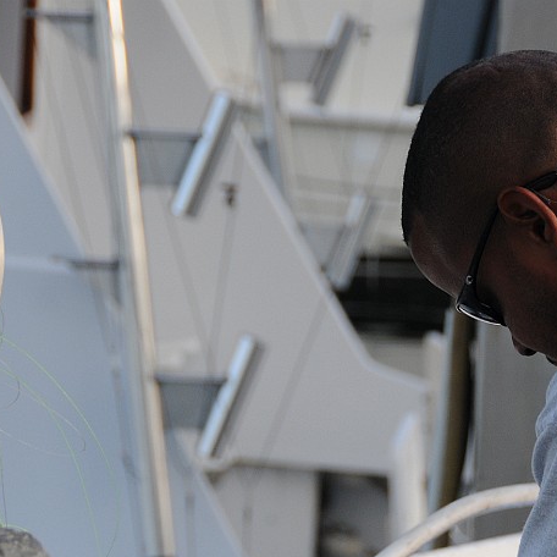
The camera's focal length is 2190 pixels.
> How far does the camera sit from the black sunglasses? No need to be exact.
193 centimeters
